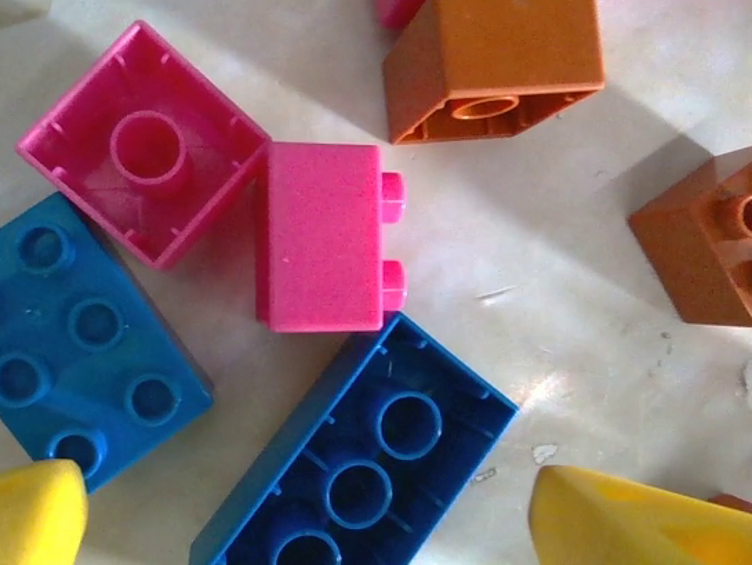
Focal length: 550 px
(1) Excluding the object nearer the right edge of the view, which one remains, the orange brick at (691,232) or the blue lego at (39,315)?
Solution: the blue lego
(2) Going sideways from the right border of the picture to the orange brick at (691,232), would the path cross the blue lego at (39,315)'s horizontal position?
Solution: no
